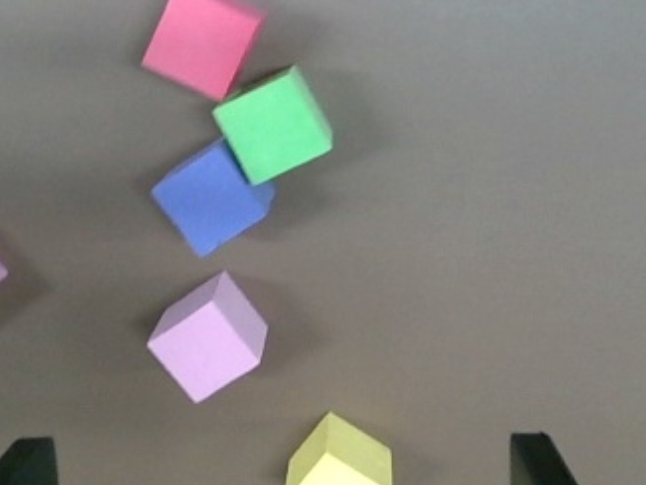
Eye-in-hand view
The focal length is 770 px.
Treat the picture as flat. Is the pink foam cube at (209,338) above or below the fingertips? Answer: The pink foam cube at (209,338) appears above the fingertips in the picture.
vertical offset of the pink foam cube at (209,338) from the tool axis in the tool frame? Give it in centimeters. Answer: Shift 10.9 centimeters down.
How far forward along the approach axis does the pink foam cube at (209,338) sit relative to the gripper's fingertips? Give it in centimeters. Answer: 38.4 centimeters.
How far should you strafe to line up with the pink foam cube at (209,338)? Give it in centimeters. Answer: Something like 7.8 centimeters left.
